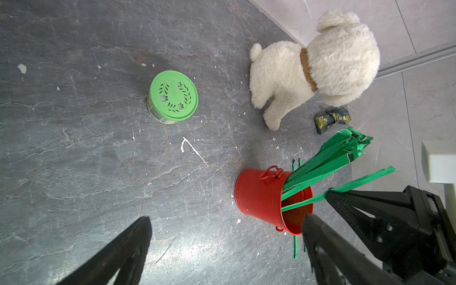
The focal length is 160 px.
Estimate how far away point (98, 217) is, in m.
0.204
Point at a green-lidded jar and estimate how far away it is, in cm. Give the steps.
Pixel: (173, 94)
Edge pixels: (149, 93), (197, 103)
Apparent span = √((197 − 149)² + (103 − 93)²) = 49 px
Physical span ≈ 6.7 cm
Distance from the camera = focal length × physical span ÷ apparent span = 160 × 6.7 ÷ 49 = 21.9 cm
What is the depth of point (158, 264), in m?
0.236
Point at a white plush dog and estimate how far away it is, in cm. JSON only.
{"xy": [336, 67], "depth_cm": 27.2}
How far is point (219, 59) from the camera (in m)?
0.340
